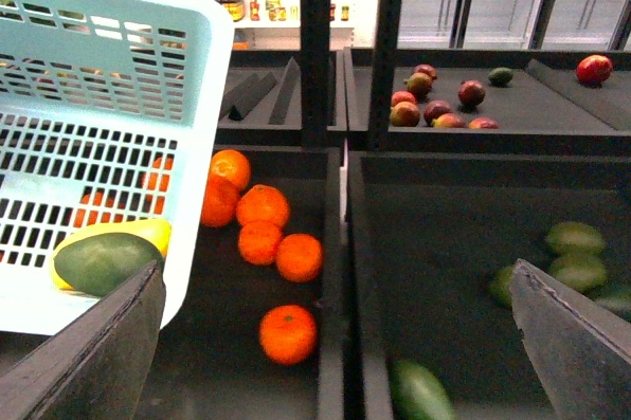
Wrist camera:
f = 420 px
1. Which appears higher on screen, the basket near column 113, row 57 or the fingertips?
the basket near column 113, row 57
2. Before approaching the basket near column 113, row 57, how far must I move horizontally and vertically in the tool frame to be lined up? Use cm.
left: 19.1 cm and down: 3.8 cm
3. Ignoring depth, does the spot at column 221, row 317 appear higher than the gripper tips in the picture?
no
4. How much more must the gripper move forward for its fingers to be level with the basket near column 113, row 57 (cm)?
about 35.3 cm
